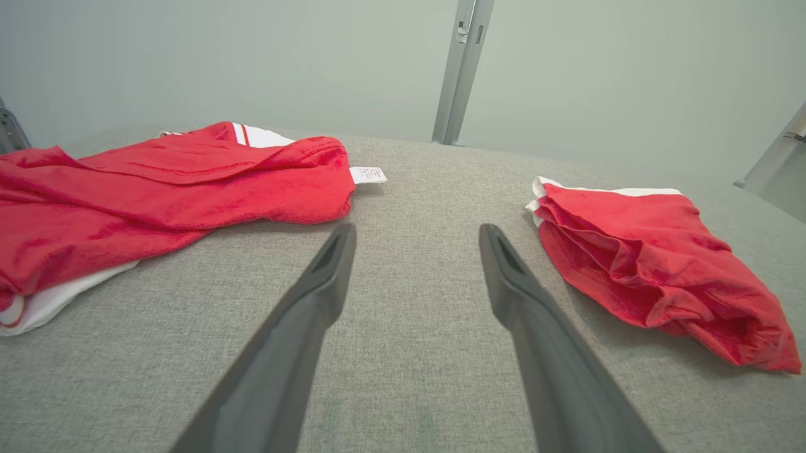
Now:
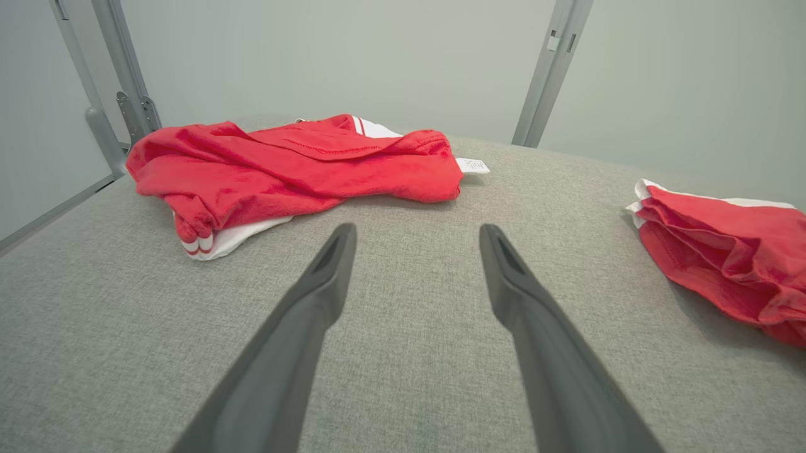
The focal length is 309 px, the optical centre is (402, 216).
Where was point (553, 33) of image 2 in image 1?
[460, 24]
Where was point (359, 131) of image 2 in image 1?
[241, 141]
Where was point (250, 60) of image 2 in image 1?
[130, 60]
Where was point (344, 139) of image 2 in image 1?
[213, 155]
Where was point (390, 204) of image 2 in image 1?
[268, 230]
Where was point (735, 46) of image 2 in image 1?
[627, 34]
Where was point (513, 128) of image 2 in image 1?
[432, 122]
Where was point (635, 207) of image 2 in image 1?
[533, 206]
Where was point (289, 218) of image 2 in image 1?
[134, 263]
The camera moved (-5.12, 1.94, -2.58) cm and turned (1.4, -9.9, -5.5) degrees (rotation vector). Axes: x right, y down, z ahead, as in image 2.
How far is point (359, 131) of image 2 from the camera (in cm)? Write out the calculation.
In image 1: (241, 141)
Lens distortion: small
Corrected for the turn = (241, 141) rotated by (-1.4, 9.9, 5.5) degrees = (311, 142)
Parallax in x = 311 - 359 = -48 px
Pixels from centre = 311 - 402 = -91 px
Depth = (focal length * move right - pixels from centre * move ahead) / parallax = (309 * (-5.12) - (-91) * (-2.58)) / (-48) = (-1582.08 - 234.78) / (-48) = -1816.86 / (-48) = 37.9 cm
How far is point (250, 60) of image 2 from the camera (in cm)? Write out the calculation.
In image 1: (130, 60)
Lens distortion: too large to triangulate
Depth by eye ~ 72.6 cm
